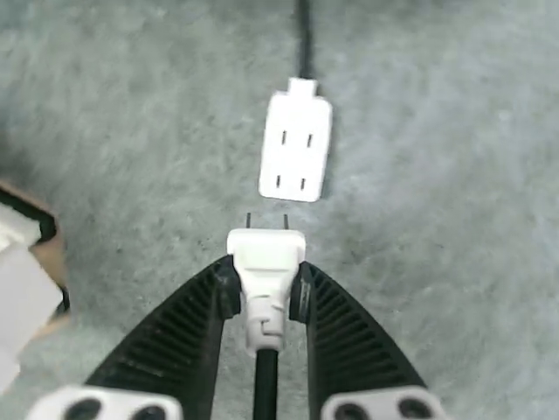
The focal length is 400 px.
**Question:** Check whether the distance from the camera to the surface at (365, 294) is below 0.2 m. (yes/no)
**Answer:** no

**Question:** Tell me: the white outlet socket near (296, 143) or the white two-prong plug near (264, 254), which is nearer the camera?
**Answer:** white two-prong plug

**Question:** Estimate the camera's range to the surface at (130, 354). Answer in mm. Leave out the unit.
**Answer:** 87

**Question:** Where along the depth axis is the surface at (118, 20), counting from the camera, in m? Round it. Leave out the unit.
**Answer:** 0.18

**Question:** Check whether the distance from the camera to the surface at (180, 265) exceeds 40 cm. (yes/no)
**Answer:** no

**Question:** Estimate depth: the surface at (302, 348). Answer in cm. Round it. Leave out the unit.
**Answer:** 27

